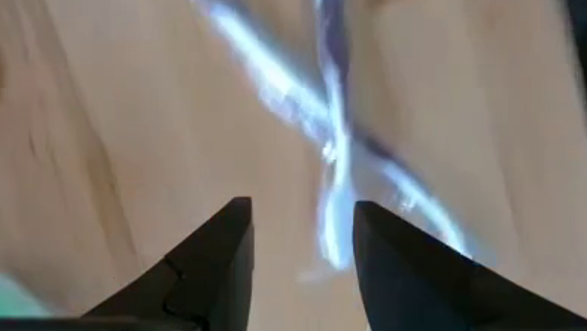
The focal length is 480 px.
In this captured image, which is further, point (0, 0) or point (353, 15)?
point (353, 15)

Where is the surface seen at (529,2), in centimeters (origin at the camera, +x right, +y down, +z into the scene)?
(10.7, -7.4, 22.3)

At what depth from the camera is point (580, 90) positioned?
233mm

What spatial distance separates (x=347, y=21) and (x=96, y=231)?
13.2cm

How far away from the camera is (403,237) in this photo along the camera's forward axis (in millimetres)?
86

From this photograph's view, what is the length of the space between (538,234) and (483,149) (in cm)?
5.0

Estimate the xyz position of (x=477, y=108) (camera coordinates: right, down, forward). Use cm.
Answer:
(8.2, -2.6, 22.0)

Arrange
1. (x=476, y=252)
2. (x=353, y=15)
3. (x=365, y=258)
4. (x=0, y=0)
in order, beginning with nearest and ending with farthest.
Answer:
(x=365, y=258), (x=0, y=0), (x=353, y=15), (x=476, y=252)

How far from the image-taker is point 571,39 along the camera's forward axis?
0.753 feet

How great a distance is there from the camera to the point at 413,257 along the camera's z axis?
0.256 ft

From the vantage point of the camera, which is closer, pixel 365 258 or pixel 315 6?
pixel 365 258

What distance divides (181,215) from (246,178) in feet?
0.098

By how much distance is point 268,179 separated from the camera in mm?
198

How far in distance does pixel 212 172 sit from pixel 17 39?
0.088 meters

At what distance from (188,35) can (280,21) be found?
0.124 feet

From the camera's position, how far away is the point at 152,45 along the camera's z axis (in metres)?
0.182

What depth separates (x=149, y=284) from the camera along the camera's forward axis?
67 millimetres

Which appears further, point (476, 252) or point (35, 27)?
point (476, 252)

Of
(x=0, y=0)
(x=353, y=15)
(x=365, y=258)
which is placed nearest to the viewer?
(x=365, y=258)

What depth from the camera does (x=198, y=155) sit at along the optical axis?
0.190 m

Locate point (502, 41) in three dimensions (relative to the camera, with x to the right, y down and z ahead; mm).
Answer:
(94, -56, 221)

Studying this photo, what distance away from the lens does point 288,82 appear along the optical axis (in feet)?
0.643

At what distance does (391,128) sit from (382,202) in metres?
0.032
